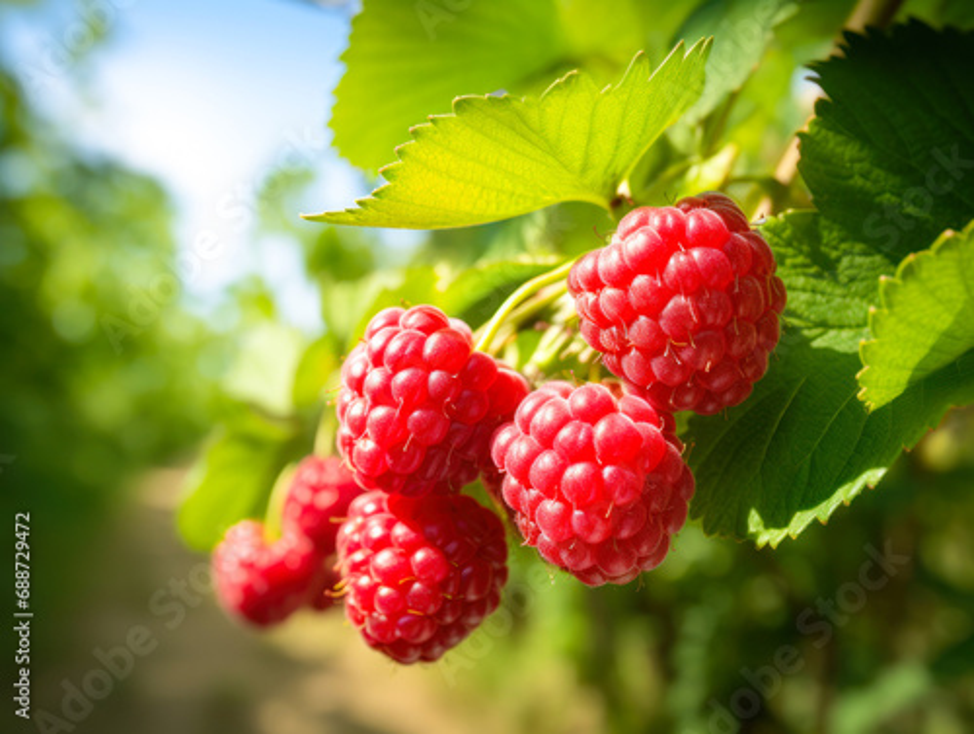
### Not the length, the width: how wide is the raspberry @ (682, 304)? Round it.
To fit around the raspberry @ (682, 304), the fingers should spread 2 cm.

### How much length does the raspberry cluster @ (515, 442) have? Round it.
The longest visible dimension of the raspberry cluster @ (515, 442) is 6 cm.

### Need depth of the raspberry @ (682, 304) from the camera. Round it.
The raspberry @ (682, 304) is at a depth of 10 cm.

